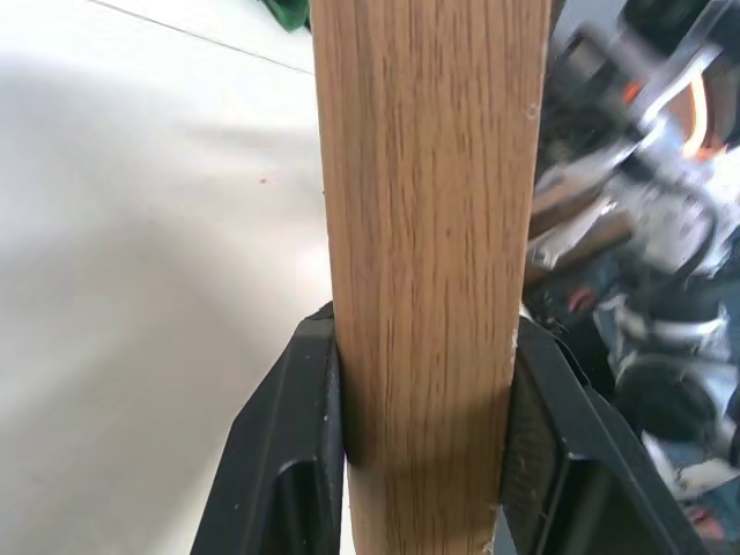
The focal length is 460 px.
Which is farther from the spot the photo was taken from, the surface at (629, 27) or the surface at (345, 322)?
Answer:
surface at (629, 27)
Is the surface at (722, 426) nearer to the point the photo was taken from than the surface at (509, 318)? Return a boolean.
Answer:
False
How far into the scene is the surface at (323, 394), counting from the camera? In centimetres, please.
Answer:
6.4
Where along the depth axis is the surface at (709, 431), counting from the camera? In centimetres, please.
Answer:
32.2
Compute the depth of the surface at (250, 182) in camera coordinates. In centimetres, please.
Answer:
30.2
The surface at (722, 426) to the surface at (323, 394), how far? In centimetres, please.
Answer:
37.2
